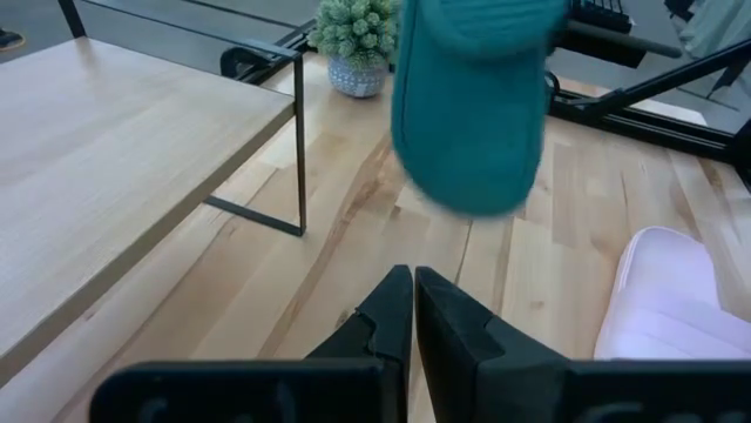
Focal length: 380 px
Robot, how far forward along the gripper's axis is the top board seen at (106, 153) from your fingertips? 4.3 inches along the approach axis.
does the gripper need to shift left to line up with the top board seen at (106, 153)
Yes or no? yes
